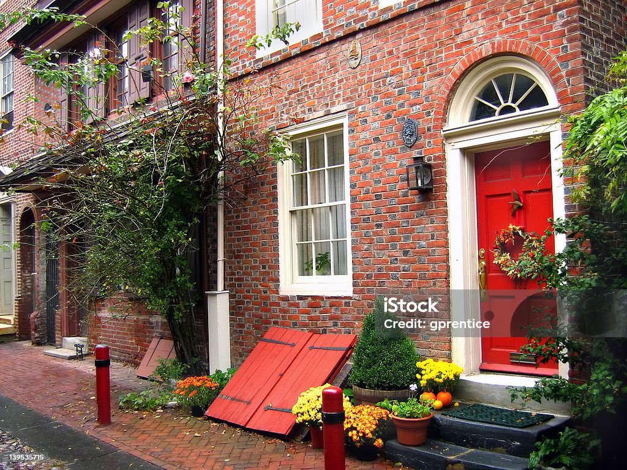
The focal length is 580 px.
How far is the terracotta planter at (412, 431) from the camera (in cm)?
507.0
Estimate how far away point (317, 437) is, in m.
5.55
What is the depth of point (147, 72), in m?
9.01
